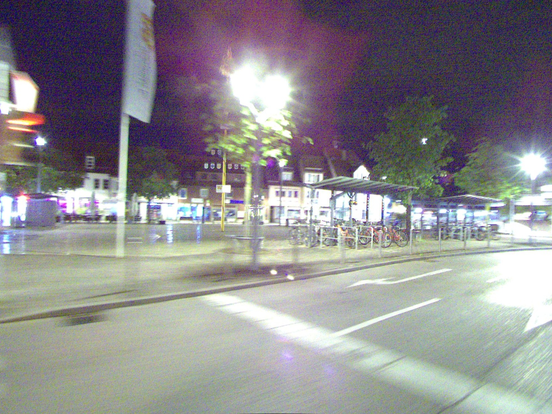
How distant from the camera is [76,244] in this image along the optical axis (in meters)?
13.2

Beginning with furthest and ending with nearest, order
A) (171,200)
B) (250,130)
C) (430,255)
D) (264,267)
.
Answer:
(171,200), (430,255), (250,130), (264,267)

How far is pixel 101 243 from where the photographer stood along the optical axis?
1335cm

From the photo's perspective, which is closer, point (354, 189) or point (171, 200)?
point (354, 189)

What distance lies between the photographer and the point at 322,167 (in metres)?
63.8

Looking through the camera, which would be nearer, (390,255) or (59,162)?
(390,255)

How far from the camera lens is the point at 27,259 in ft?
29.8

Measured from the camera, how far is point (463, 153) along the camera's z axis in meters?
25.9

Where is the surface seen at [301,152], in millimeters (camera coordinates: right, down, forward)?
(4967, -9985, 64950)

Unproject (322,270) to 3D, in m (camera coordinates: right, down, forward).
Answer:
(1.18, 1.57, 8.61)

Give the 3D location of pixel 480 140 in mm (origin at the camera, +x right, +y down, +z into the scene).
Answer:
(15013, -4681, 24771)

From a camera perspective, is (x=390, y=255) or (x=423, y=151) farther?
(x=423, y=151)

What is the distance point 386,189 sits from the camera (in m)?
15.4

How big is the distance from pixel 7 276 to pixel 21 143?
3150mm

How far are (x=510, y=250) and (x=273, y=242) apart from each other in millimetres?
10476

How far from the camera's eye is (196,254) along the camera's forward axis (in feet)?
33.1

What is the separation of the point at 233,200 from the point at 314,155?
55.9 feet

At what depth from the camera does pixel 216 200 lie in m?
55.9

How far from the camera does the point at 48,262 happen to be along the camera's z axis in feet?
27.9

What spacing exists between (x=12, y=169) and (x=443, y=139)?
972 inches

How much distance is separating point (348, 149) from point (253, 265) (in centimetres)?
6267

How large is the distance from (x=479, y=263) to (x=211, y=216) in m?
48.2

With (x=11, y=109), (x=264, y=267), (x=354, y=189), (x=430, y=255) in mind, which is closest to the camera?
(x=11, y=109)
